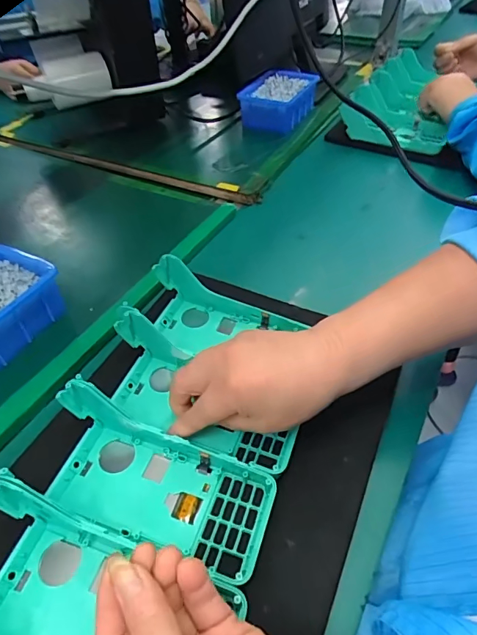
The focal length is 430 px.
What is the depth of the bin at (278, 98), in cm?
73.5
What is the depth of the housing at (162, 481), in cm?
29.3
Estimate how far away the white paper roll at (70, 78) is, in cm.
71.3
